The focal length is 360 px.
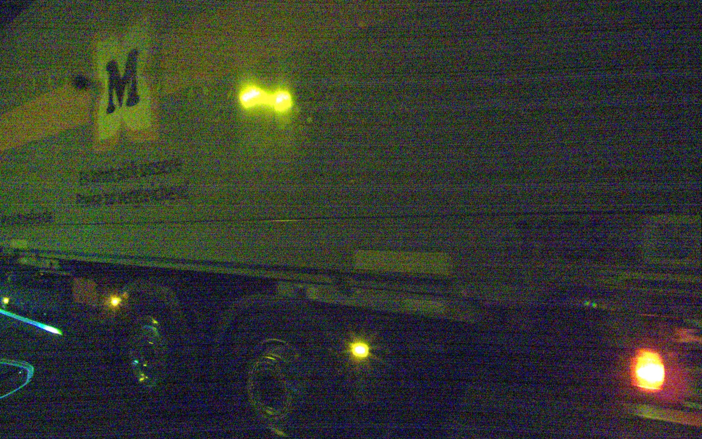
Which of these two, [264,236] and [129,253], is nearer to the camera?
[264,236]

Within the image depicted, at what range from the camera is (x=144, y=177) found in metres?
2.80

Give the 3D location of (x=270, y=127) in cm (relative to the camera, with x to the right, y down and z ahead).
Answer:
(-47, -56, 210)

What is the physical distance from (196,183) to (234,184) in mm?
372

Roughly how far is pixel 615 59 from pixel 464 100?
485 mm

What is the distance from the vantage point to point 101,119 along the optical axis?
317 cm

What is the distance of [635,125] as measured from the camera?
112 cm

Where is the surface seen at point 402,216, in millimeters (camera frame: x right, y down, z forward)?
(235, -43, 1673)

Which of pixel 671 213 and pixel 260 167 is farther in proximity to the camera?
pixel 260 167

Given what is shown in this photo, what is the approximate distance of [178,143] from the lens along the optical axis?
101 inches

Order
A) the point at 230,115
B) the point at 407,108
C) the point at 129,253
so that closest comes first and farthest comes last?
1. the point at 407,108
2. the point at 230,115
3. the point at 129,253

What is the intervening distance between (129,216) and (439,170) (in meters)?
2.56

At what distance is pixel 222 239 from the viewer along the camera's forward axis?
7.65 feet

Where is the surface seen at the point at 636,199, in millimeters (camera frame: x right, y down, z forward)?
(896, -79, 1129)

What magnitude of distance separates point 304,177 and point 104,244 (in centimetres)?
227

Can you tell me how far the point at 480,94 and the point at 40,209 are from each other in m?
4.59

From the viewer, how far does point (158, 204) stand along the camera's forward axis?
272cm

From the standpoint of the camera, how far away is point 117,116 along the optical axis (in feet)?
9.98

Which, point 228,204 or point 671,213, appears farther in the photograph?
point 228,204

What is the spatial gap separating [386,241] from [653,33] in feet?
3.79

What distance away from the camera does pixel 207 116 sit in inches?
94.4

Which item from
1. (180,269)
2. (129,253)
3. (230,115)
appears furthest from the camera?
(129,253)

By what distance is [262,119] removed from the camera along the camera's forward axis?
213cm
